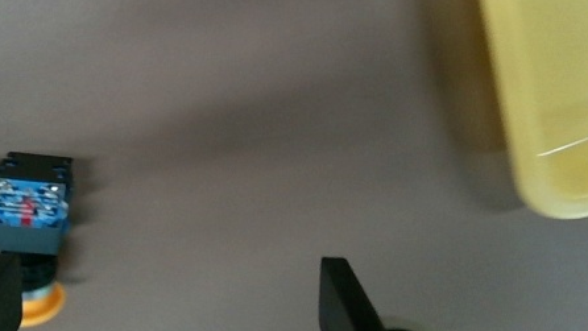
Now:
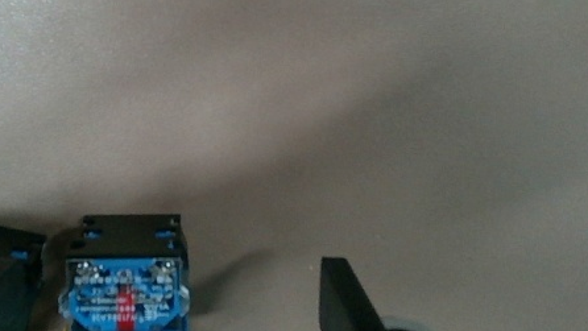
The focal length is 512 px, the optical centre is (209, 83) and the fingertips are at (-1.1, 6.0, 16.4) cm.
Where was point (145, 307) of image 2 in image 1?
[39, 212]
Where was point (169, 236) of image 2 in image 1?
[60, 171]
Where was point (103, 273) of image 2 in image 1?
[14, 188]
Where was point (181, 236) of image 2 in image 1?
[69, 171]
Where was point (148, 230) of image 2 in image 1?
[47, 165]
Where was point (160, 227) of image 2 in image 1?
[56, 165]
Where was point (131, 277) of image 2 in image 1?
[31, 192]
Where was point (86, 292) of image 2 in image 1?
[2, 198]
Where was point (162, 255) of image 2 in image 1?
[53, 181]
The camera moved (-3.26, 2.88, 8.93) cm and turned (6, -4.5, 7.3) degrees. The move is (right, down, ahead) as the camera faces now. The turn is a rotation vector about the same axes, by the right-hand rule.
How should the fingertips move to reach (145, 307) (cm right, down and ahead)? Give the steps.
In image 1: (39, 212)
Lens distortion: small
With the camera's turn undone = (39, 212) rotated by (-6, 4.5, -7.3) degrees = (99, 286)
Disparity in x = 99 − 145 = -46 px
Pixels from centre = 99 − 209 = -110 px
Depth = (focal length × move right − pixels from centre × move ahead) ÷ disparity = (512 × (-3.26) − (-110) × 8.93) ÷ (-46) = (-1669.12 − (-982.3)) ÷ (-46) = -686.82 ÷ (-46) = 14.9 cm
Right of the camera = (x − centre x) × depth ÷ focal length = (145 − 209) × 14.9 ÷ 512 = -1.9 cm
Down from the camera = (y − centre y) × depth ÷ focal length = (307 − 83) × 14.9 ÷ 512 = 6.5 cm
Offset = (right, down, depth) − fingertips = (-1.9, 6.5, 14.9) − (-1.1, 6.0, 16.4) = (-0.8, 0.5, -1.5) cm
Between the fingers? yes
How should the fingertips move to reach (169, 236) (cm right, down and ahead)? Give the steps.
In image 1: (60, 171)
Lens distortion: small
With the camera's turn undone = (60, 171) rotated by (-6, 4.5, -7.3) degrees = (115, 241)
Disparity in x = 115 − 169 = -54 px
Pixels from centre = 115 − 209 = -94 px
Depth = (focal length × move right − pixels from centre × move ahead) ÷ disparity = (512 × (-3.26) − (-94) × 8.93) ÷ (-54) = (-1669.12 − (-839.42)) ÷ (-54) = -829.7 ÷ (-54) = 15.4 cm
Right of the camera = (x − centre x) × depth ÷ focal length = (169 − 209) × 15.4 ÷ 512 = -1.2 cm
Down from the camera = (y − centre y) × depth ÷ focal length = (236 − 83) × 15.4 ÷ 512 = 4.6 cm
Offset = (right, down, depth) − fingertips = (-1.2, 4.6, 15.4) − (-1.1, 6.0, 16.4) = (-0.1, -1.4, -1.0) cm
Between the fingers? maybe
